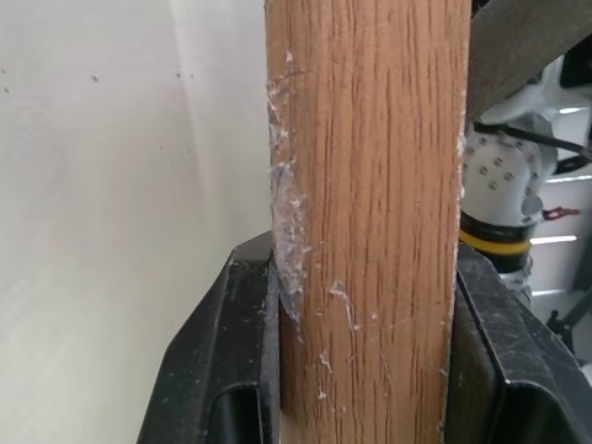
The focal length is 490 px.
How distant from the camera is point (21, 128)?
0.128m

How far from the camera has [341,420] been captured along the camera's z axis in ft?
0.241

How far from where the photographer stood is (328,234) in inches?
2.63

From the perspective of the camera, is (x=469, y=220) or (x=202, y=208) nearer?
(x=202, y=208)

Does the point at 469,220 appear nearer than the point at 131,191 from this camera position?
No

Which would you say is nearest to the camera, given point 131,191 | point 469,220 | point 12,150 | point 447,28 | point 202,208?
point 447,28

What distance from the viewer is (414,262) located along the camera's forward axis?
0.066 m

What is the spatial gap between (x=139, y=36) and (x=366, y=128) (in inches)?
5.78

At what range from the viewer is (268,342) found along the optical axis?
2.64 inches

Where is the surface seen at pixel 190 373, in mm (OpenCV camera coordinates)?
(-13, 19, 61)

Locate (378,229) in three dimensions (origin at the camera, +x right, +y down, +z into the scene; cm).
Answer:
(1.1, 0.1, 6.6)

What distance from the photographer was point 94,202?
0.153 m

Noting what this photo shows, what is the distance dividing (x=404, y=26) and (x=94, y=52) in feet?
0.417

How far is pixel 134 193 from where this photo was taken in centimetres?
17.4

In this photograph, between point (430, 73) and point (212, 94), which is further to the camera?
point (212, 94)

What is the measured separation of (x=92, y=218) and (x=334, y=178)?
0.110 metres

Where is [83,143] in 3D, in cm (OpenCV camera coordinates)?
(-6.5, -2.4, 15.0)

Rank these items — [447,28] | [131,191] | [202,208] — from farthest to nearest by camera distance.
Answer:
[202,208] → [131,191] → [447,28]

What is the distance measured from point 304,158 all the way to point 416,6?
0.079ft

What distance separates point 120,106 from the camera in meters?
0.168

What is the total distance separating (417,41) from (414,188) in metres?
0.019

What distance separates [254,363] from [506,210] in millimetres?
293

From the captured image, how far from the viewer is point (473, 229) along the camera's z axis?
0.333m
